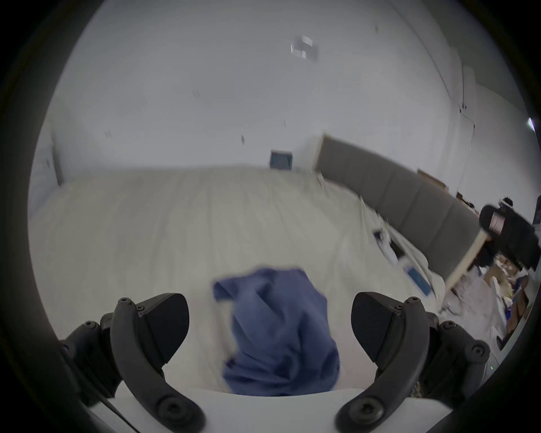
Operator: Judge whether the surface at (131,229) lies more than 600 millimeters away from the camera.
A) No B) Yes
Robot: A
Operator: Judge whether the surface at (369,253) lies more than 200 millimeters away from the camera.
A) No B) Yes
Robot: B
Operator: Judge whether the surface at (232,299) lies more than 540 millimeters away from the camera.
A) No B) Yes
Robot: A
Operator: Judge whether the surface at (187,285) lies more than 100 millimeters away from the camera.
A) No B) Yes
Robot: B
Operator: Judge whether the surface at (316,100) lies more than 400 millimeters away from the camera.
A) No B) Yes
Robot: B
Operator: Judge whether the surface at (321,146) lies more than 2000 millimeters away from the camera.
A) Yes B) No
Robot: B
